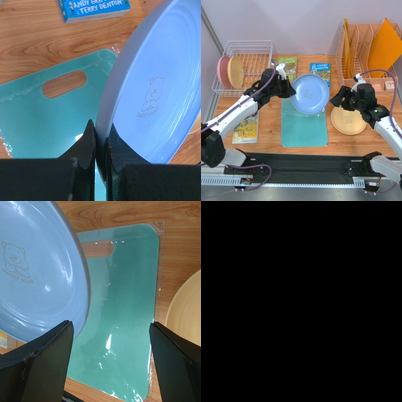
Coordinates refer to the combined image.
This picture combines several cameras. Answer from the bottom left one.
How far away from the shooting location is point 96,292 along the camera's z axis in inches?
14.47

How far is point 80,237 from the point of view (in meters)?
0.388

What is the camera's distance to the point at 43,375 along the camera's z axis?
0.089 meters

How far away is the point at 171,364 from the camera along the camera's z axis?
0.092 metres

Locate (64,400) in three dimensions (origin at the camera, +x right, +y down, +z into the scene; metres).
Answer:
(-0.078, 0.216, 0.425)

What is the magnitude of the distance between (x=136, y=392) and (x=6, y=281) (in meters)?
0.264

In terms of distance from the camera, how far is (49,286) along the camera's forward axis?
20.5 centimetres

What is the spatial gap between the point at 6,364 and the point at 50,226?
0.403 ft

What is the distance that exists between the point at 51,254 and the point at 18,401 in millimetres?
138

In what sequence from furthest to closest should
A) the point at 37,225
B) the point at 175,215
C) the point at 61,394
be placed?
the point at 175,215 → the point at 37,225 → the point at 61,394

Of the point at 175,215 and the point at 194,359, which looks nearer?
the point at 194,359

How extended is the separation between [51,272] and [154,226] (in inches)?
7.44

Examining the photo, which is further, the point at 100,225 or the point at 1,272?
the point at 100,225

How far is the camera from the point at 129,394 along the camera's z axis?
0.331 metres

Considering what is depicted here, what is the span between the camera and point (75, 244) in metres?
0.151

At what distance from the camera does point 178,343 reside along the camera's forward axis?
95 millimetres

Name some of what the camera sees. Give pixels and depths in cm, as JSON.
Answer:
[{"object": "table", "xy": [197, 239], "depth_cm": 26.1}]

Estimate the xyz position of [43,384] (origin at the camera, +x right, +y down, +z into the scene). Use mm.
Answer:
(-26, 37, 88)
